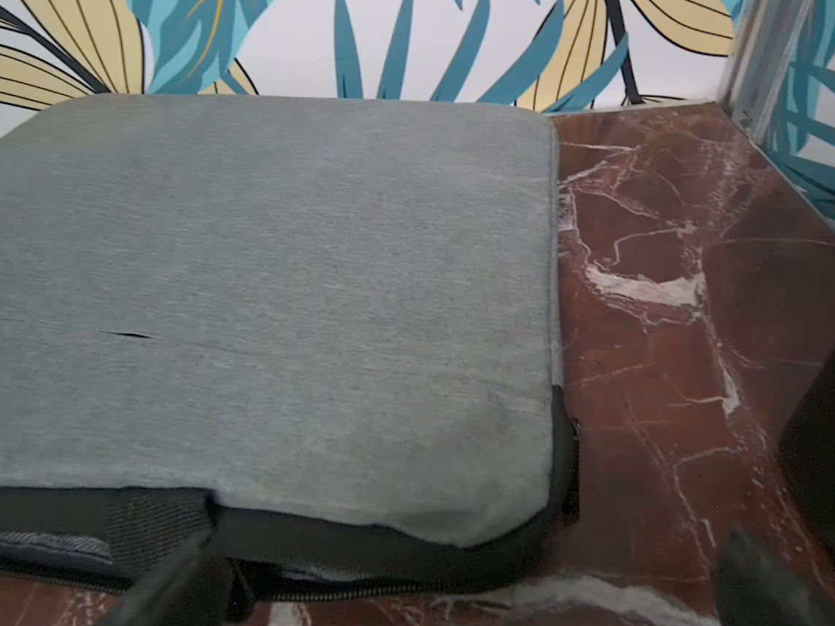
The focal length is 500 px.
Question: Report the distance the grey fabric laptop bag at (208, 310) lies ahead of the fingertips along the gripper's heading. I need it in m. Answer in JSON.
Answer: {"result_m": 0.137}

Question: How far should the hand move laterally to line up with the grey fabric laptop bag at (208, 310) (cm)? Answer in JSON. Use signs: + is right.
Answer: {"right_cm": -12.4}

